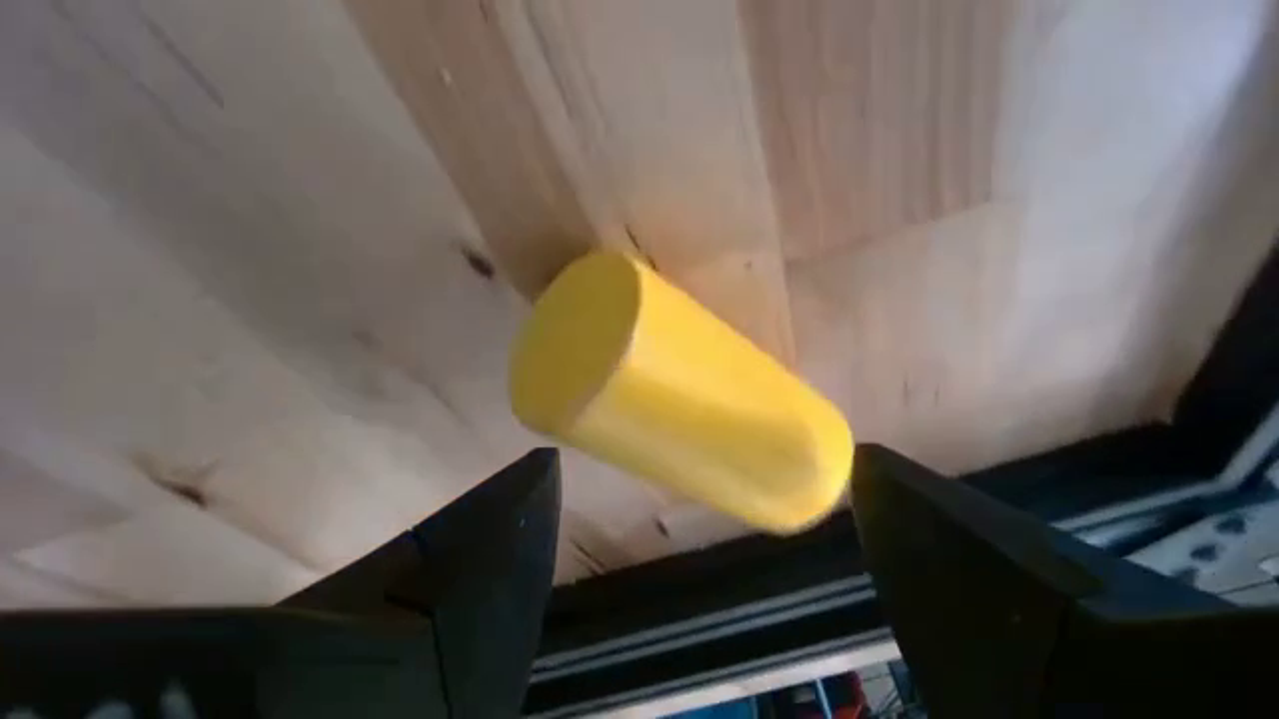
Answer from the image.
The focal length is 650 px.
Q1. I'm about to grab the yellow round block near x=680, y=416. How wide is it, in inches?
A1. The true width of the yellow round block near x=680, y=416 is 1.1 in.

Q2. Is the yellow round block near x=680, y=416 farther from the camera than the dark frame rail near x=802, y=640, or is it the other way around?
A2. Of the pair the yellow round block near x=680, y=416 and the dark frame rail near x=802, y=640, the one farther out is the dark frame rail.

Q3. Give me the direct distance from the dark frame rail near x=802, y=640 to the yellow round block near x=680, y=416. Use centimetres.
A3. As the crow flies, the dark frame rail near x=802, y=640 to the yellow round block near x=680, y=416 is 12.7 cm.

